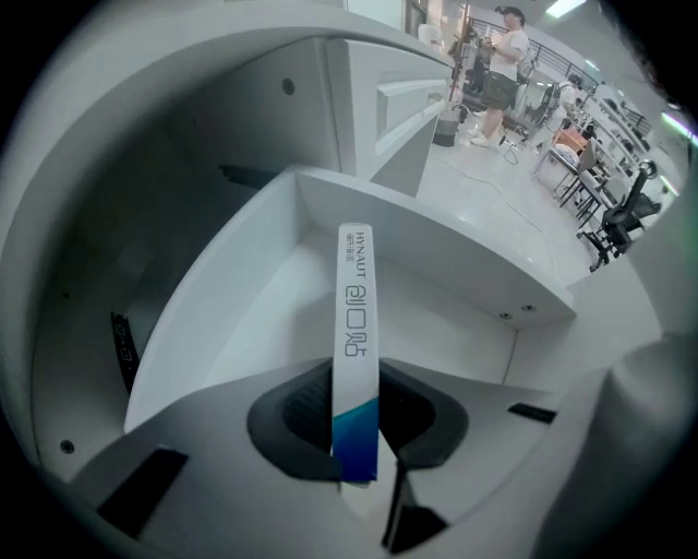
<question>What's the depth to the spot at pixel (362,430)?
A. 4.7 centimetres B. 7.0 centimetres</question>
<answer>B</answer>
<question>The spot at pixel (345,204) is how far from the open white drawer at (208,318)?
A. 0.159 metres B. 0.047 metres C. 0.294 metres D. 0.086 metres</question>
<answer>A</answer>
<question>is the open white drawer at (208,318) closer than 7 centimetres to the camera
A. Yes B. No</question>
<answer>B</answer>
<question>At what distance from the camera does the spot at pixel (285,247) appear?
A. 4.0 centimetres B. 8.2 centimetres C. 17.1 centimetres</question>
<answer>C</answer>
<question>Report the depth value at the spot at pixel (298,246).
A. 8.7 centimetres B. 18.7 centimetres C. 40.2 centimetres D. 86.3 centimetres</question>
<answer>B</answer>
